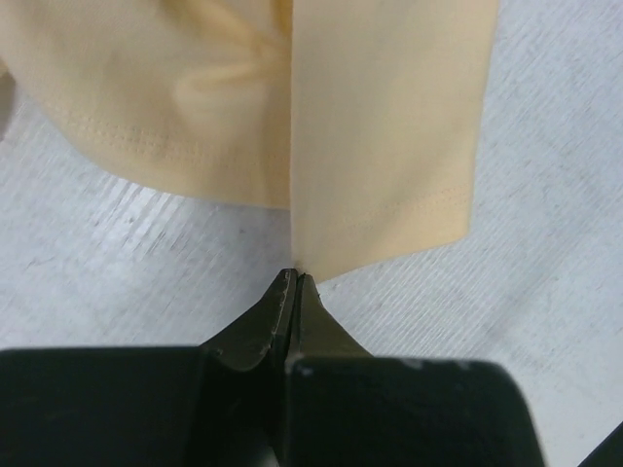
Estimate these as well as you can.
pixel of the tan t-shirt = (380,126)
